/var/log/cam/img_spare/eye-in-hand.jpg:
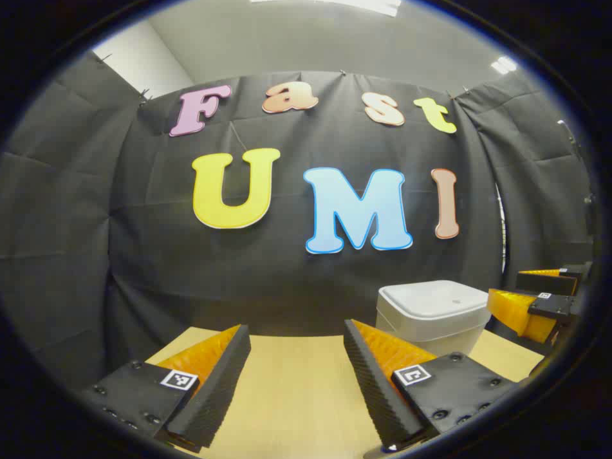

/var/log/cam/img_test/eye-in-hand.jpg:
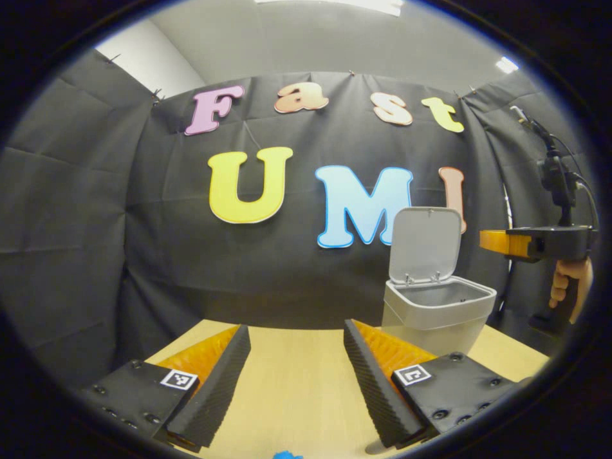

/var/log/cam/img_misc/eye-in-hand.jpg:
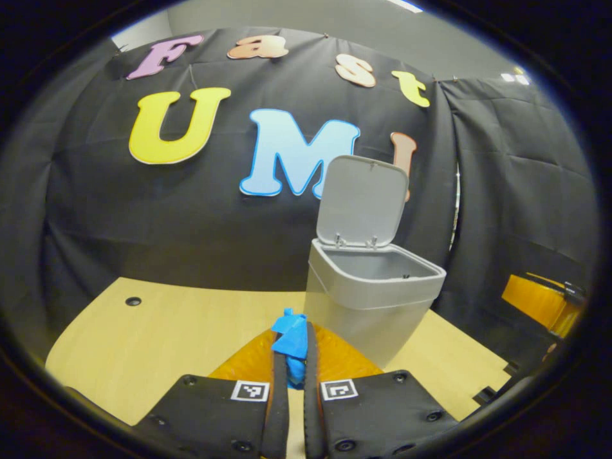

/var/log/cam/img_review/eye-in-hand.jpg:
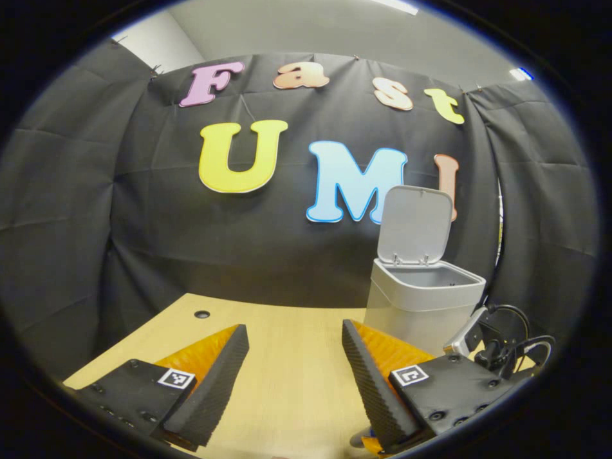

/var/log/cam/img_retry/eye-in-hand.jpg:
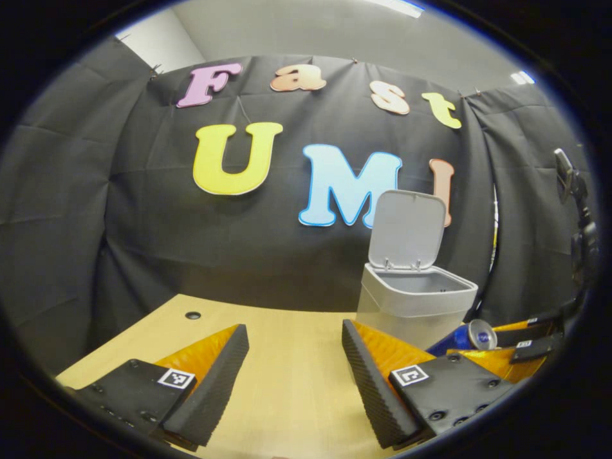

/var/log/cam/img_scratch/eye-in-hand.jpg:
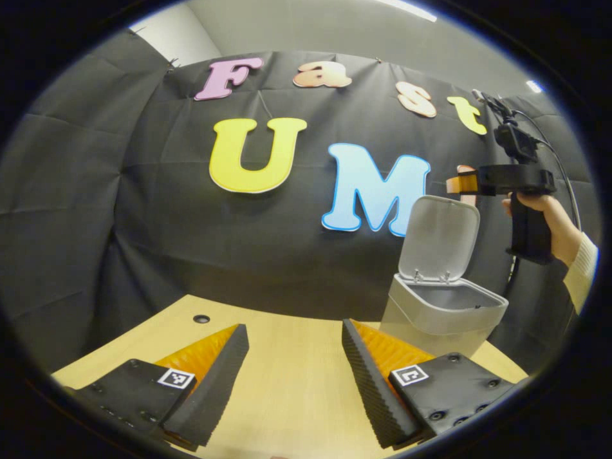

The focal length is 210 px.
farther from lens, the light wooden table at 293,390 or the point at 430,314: the light wooden table at 293,390
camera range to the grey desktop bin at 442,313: 24.4 cm
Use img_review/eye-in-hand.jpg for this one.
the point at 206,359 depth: 8.2 cm
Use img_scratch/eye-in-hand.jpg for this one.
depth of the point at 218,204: 70.1 cm
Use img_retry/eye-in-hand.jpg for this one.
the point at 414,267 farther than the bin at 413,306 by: 20.2 cm
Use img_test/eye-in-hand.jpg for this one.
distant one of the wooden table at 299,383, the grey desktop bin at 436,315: the wooden table
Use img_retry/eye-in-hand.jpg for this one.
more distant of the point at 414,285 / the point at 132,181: the point at 132,181
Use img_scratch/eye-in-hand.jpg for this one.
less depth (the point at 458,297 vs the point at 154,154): the point at 458,297
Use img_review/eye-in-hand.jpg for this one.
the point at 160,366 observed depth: 6.0 cm
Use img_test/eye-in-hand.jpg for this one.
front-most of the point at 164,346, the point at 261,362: the point at 261,362
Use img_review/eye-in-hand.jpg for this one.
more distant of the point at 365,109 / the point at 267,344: the point at 365,109
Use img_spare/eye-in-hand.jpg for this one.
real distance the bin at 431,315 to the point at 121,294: 122.8 cm
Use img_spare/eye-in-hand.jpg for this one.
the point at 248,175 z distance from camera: 75.7 cm
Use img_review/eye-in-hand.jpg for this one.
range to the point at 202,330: 52.2 cm
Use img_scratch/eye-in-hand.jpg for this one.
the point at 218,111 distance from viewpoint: 70.0 cm
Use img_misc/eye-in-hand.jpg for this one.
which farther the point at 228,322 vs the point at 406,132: the point at 406,132
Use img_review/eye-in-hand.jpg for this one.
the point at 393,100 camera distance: 76.0 cm
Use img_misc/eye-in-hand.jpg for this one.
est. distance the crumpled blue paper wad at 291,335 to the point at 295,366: 2.6 cm
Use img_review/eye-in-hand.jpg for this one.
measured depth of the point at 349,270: 77.5 cm
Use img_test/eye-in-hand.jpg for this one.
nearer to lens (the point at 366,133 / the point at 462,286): the point at 462,286
